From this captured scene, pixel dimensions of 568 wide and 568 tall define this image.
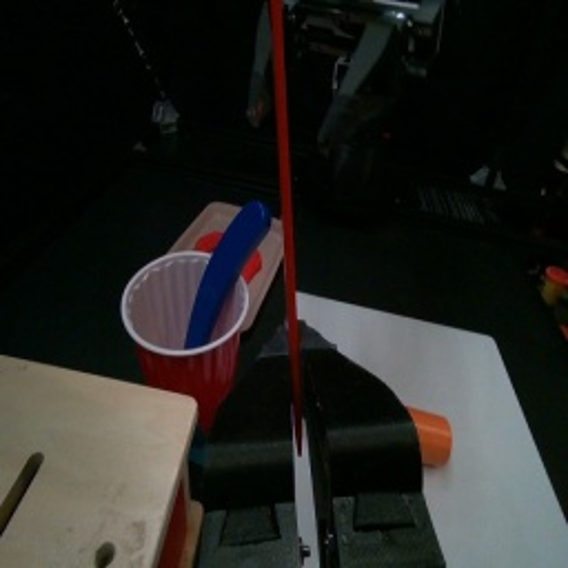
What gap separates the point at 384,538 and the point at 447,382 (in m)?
0.379

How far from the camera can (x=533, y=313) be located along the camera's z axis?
51.4 centimetres

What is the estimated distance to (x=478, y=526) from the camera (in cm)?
29.9

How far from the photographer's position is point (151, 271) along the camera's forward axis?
31.0cm

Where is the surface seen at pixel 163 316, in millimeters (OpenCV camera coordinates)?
(-115, 21, 331)

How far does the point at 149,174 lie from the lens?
0.700 metres

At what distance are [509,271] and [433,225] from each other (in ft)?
0.468

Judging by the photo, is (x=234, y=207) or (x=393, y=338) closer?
(x=393, y=338)

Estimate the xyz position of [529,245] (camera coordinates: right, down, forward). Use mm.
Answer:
(461, -58, 647)

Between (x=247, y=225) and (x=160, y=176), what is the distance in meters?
0.486

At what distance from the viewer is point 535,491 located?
1.073ft

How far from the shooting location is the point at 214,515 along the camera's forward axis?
0.229 ft

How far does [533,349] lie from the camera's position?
462 millimetres

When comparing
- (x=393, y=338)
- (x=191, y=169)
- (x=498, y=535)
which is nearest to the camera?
(x=498, y=535)

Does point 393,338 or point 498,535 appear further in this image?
point 393,338

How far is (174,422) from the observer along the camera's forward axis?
0.687ft

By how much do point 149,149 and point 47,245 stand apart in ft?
1.040

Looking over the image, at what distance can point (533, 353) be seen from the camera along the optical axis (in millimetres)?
457

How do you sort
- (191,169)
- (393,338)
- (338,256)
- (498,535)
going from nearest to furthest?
(498,535), (393,338), (338,256), (191,169)

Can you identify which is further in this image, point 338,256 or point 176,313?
point 338,256

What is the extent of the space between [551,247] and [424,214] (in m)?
0.237

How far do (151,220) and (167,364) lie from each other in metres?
0.384

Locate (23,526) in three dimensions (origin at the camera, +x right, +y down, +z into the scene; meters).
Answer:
(-0.125, 0.087, 0.165)
